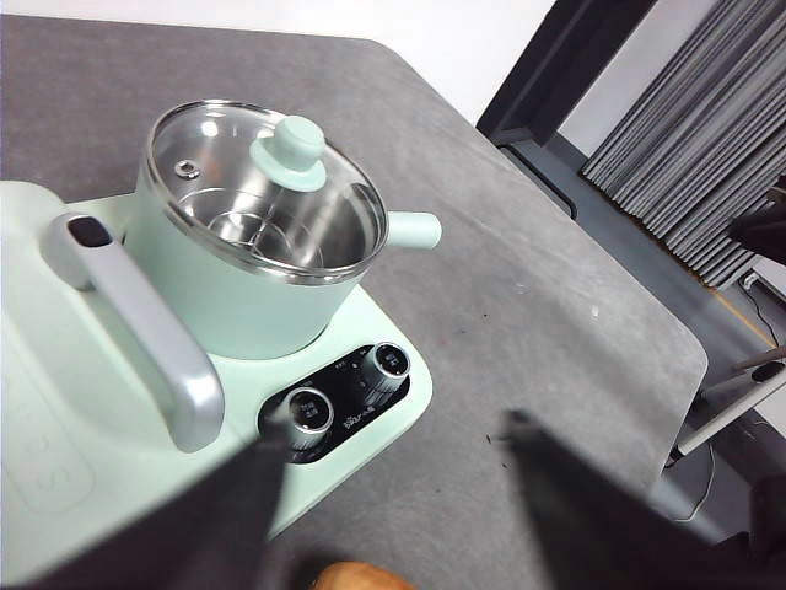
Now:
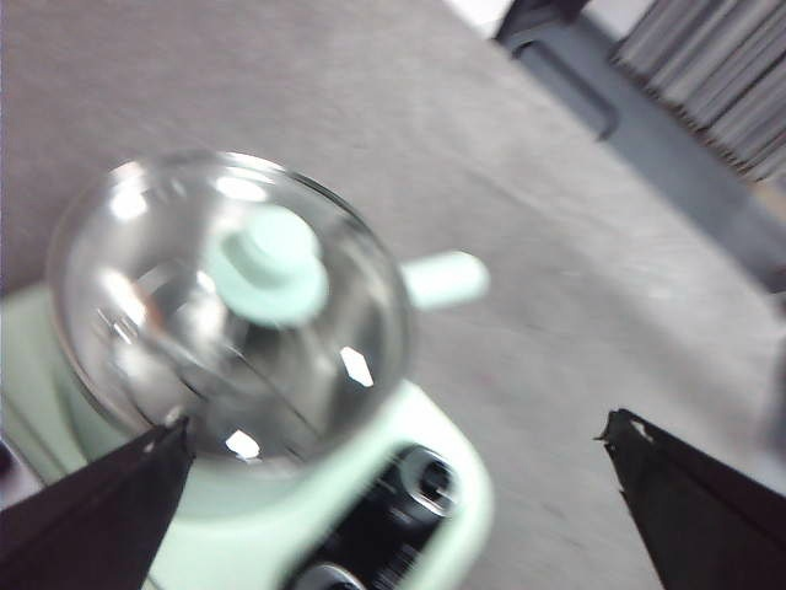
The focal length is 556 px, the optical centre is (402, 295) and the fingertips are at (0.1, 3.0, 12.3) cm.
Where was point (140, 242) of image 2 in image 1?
[203, 150]
